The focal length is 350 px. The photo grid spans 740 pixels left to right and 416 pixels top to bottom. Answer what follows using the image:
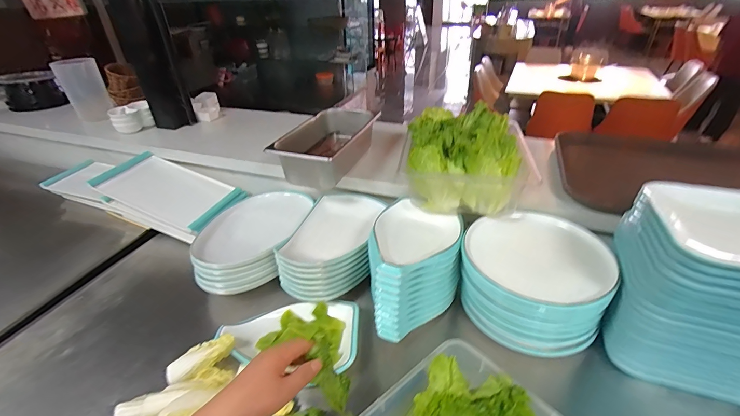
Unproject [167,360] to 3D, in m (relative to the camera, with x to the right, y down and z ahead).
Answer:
(-0.379, 0.286, 0.656)

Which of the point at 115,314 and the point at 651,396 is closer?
the point at 651,396

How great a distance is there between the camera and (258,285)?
0.767 m

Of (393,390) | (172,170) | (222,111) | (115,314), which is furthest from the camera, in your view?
(222,111)

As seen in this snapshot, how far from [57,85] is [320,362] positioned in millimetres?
1687

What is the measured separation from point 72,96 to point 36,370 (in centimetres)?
121.1

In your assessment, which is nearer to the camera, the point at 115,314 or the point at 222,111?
the point at 115,314

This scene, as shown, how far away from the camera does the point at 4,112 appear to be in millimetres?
1432

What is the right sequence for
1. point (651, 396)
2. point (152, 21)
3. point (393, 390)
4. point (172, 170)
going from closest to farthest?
point (393, 390) < point (651, 396) < point (172, 170) < point (152, 21)

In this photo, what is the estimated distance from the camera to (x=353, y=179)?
89.1 cm

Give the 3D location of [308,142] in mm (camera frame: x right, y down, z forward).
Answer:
(-171, -182, 972)

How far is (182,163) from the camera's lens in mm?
1068

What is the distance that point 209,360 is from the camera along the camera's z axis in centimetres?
61.7

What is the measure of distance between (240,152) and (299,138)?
483 mm

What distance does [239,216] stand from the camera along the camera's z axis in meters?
0.927

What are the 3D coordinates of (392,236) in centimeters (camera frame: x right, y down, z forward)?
(4.7, 6.0, 73.9)

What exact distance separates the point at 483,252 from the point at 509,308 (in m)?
0.142

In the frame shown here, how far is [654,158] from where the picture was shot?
1.048 m

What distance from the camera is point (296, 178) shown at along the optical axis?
0.830m

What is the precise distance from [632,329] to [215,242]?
2.742ft

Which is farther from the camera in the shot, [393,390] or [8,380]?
[8,380]

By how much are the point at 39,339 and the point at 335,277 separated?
0.587 m

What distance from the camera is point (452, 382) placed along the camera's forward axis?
18.44 inches
